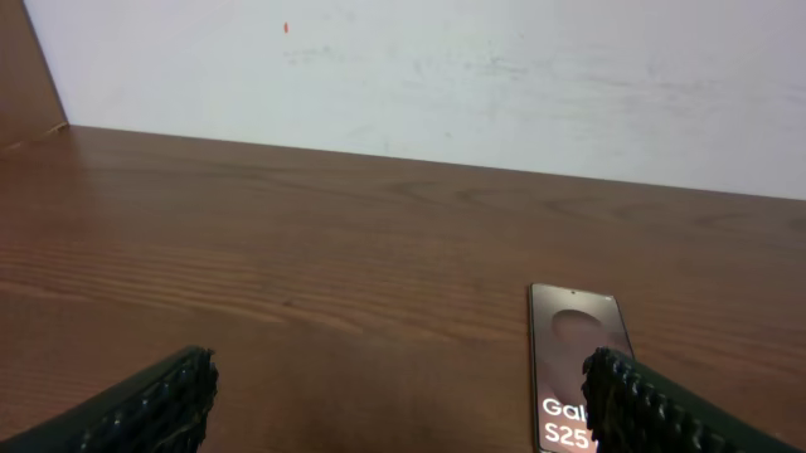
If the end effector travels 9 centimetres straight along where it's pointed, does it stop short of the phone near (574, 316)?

Yes.

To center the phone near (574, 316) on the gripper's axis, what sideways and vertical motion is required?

Right 14.6 centimetres; down 15.2 centimetres.

